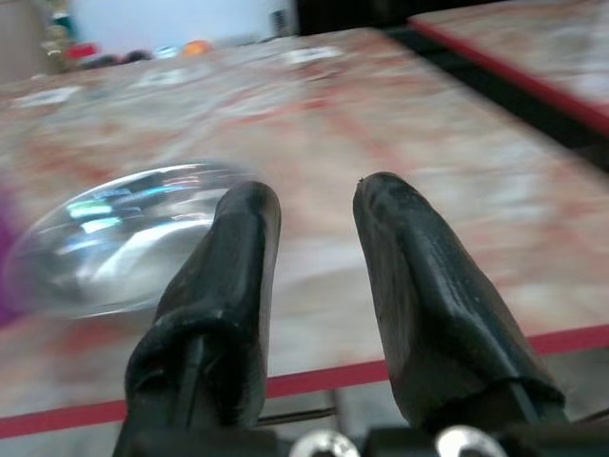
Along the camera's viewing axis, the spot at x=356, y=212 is 10 cm out.
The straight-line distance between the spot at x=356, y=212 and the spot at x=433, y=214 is 3 cm.
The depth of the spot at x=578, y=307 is 21 cm.
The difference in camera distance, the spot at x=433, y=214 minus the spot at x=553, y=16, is -75 cm.
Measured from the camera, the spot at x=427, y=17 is 88 cm away.
